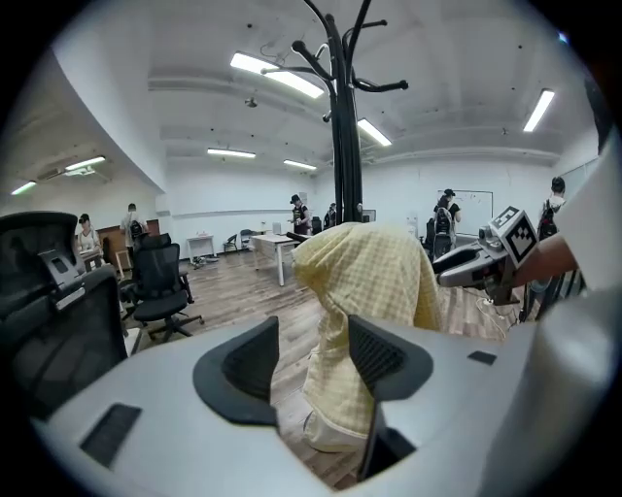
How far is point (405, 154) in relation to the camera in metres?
2.994

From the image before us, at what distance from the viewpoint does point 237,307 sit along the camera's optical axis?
5.648ft

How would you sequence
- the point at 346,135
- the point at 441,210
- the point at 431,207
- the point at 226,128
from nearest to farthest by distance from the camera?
1. the point at 346,135
2. the point at 441,210
3. the point at 226,128
4. the point at 431,207

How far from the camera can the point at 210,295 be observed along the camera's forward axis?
1.963 metres

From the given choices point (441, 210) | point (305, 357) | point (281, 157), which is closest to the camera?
point (305, 357)

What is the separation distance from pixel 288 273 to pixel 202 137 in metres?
4.009

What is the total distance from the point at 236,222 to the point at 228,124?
9.829 feet

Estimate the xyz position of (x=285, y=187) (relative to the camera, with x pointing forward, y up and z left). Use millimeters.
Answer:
(5527, 2418, 1045)

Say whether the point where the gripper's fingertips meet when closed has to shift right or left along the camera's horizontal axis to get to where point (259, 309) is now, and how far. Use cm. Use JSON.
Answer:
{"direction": "left", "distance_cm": 66.9}

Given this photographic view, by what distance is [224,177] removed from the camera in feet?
13.320

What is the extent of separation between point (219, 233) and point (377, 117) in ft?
18.348

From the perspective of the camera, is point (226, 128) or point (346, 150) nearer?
point (346, 150)

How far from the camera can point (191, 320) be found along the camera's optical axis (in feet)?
4.042

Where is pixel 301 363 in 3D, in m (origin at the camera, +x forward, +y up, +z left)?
(0.975, -0.908, 0.077)

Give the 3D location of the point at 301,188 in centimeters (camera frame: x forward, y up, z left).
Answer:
(599.8, 256.1, 41.8)

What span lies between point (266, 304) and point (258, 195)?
429.9cm

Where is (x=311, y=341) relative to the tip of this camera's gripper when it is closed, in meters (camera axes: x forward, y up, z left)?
(1.103, -0.802, 0.008)

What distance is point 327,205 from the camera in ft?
19.494

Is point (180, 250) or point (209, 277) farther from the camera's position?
point (180, 250)

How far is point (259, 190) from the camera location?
493.9cm

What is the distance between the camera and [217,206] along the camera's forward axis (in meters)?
4.134

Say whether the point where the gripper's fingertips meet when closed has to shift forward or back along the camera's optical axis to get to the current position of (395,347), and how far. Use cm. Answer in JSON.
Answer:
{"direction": "back", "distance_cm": 5.3}

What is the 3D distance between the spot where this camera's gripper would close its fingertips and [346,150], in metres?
0.278

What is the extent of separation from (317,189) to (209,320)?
615.0 centimetres

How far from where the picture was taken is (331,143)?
3864mm

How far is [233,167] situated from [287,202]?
2372mm

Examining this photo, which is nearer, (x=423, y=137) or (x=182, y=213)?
(x=423, y=137)
